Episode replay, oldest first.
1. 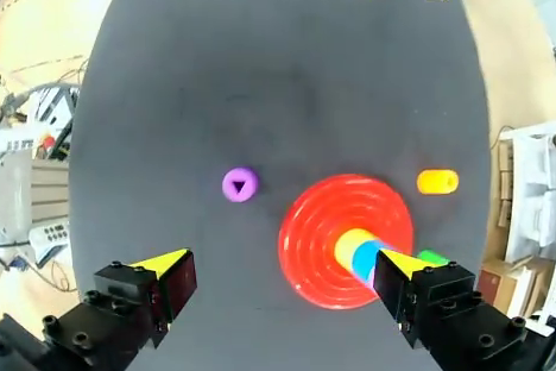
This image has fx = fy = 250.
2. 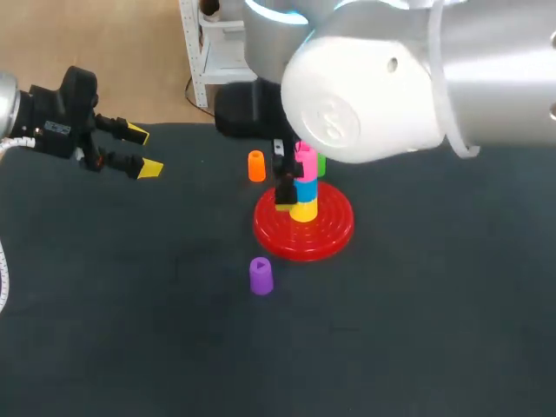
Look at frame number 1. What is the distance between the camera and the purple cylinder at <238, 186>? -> About 239 mm
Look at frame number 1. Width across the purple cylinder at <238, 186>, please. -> About 34 mm
